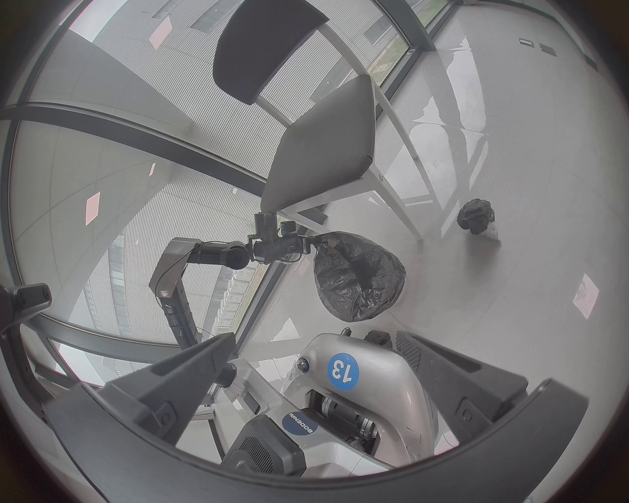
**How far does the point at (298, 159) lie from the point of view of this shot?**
393 millimeters

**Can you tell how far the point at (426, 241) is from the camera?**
521 millimeters

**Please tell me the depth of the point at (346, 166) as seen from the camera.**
269 millimeters

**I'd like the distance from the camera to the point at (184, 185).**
632 millimeters

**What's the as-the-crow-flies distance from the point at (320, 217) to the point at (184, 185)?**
698 millimeters

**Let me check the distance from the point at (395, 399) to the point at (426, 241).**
490 millimeters

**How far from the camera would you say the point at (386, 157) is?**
703 millimeters

